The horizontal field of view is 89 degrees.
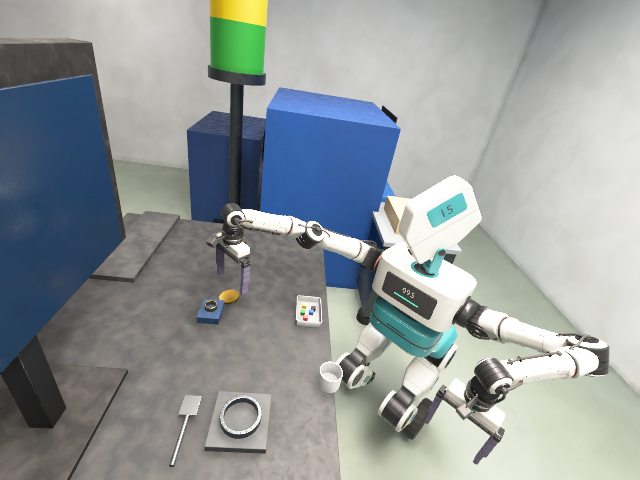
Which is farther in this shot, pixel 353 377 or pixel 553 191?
pixel 553 191

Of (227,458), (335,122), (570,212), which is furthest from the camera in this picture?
(570,212)

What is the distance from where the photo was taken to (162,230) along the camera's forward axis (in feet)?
4.784

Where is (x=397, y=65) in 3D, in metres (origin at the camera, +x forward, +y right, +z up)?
(3.629, 0.855, 1.925)

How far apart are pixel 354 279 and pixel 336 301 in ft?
0.767

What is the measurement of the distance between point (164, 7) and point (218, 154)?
71.85 inches

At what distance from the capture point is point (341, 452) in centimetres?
154.3

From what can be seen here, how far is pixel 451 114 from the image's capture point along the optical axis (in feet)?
12.851

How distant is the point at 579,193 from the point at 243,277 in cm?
295.0

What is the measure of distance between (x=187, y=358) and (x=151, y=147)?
377.5 cm

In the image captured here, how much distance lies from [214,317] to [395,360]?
137.9cm

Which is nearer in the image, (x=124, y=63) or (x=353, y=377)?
(x=353, y=377)

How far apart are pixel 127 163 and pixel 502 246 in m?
4.491

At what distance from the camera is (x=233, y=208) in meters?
0.996

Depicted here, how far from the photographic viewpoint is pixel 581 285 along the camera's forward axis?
260.5 cm

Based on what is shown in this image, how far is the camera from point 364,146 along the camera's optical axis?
201.6cm

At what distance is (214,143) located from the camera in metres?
2.730

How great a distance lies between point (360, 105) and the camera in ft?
8.307

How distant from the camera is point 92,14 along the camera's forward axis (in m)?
3.304

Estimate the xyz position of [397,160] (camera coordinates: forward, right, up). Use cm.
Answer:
(418.8, 98.7, 101.2)

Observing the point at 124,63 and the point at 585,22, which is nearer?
the point at 585,22

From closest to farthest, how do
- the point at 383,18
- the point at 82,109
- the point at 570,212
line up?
the point at 82,109
the point at 570,212
the point at 383,18

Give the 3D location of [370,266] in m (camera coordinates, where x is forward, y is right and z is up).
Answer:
(1.340, 0.206, -0.108)
